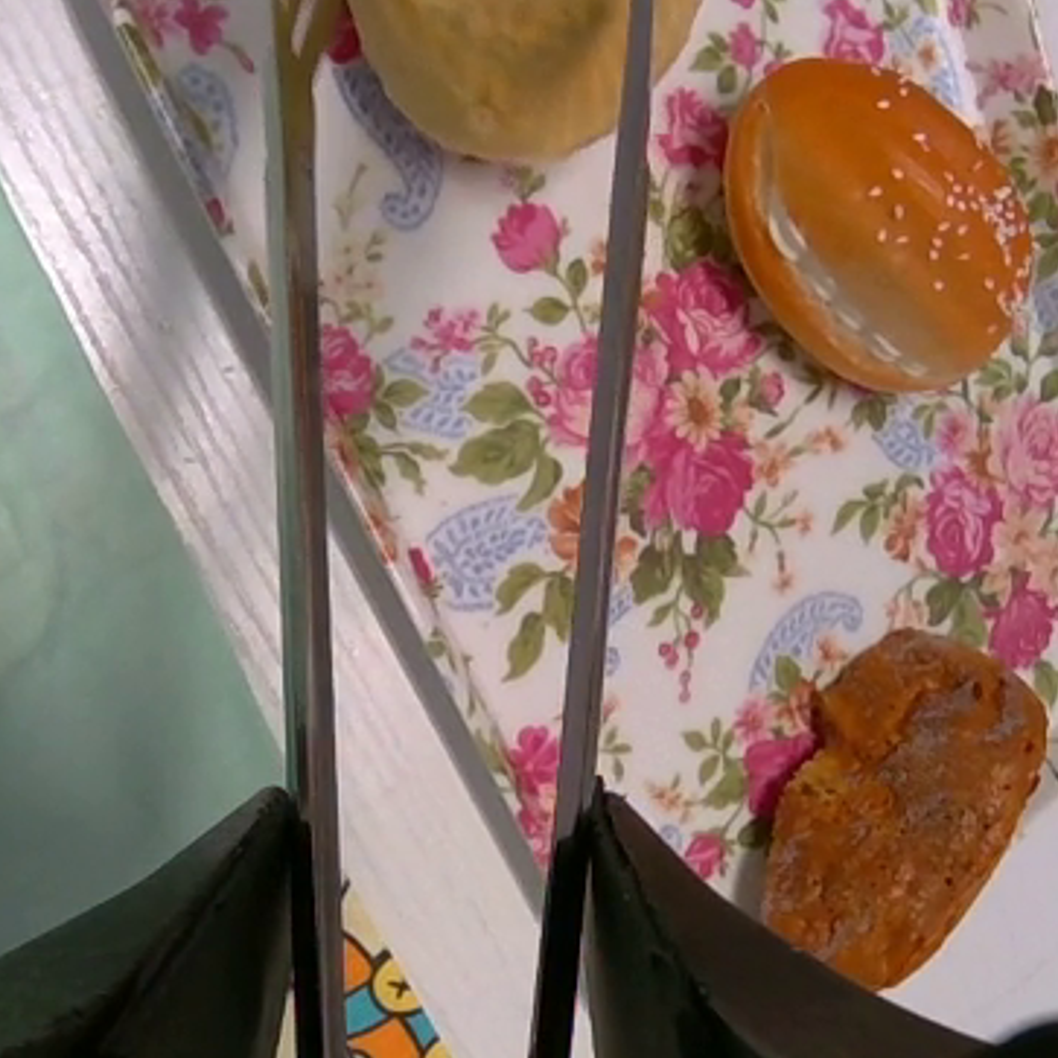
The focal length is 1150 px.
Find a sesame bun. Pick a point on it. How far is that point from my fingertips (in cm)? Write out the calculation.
Where the fingertips would meet: pixel (439, 815), depth ≈ 14.9 cm
Sesame bun: pixel (881, 220), depth ≈ 23.1 cm
Ahead = object depth - fingertip depth = 23.1 - 14.9 = 8.2 cm
Right of the fingertips ≈ 8.6 cm
Down from the fingertips ≈ -11.2 cm
Distance = √(ahead² + right² + down²) = √(8.2² + 8.6² + (-11.2)²) = 16.3 cm
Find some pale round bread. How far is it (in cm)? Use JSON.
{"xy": [488, 42], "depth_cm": 19.0}
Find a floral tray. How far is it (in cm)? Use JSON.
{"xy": [718, 496], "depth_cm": 27.3}
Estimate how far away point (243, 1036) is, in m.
0.11
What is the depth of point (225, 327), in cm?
22.2
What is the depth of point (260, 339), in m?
0.23
